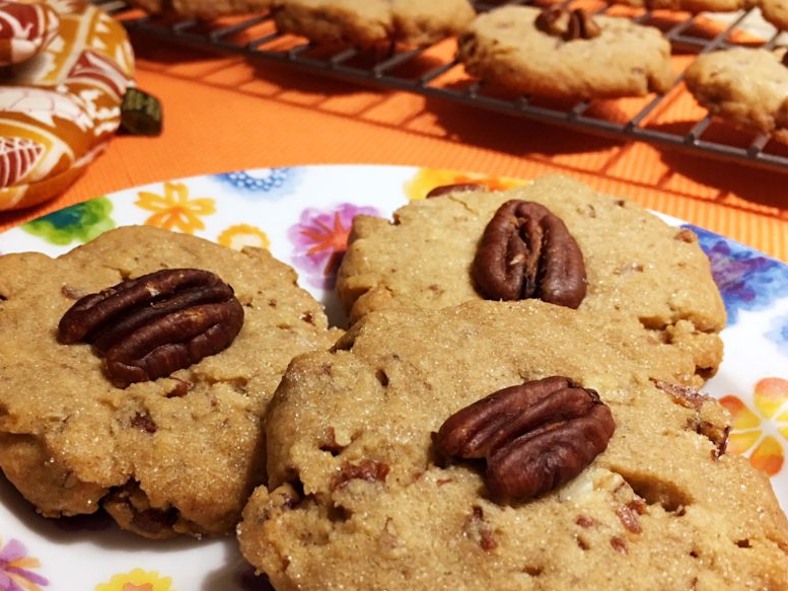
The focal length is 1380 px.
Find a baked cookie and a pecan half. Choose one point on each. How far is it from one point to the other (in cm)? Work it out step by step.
Baked cookie: at (516, 567), depth ≈ 18.1 cm
Pecan half: at (154, 322), depth ≈ 21.0 cm
Offset across the image ≈ 6.1 cm
Depth offset = 21.0 − 18.1 = 2.9 cm
Total distance = √(offset across the image² + depth offset²) = √(6.1² + 2.9²) = 6.8 cm
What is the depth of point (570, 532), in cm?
18.5
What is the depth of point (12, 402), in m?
0.202
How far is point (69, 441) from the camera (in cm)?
19.8
